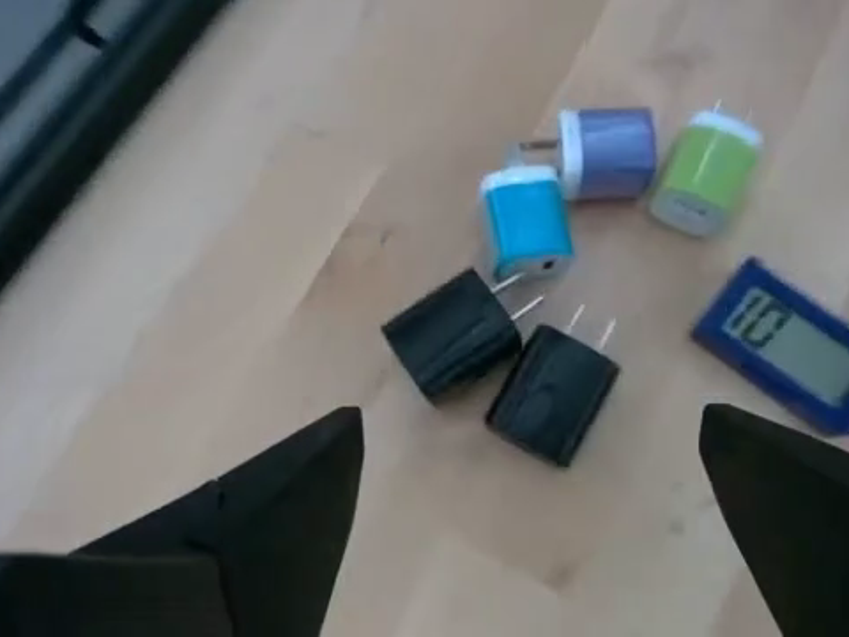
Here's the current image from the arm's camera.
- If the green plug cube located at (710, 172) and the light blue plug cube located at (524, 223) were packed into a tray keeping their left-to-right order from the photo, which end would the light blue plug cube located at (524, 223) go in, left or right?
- left
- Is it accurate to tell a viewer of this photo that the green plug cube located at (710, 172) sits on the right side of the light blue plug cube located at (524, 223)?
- yes
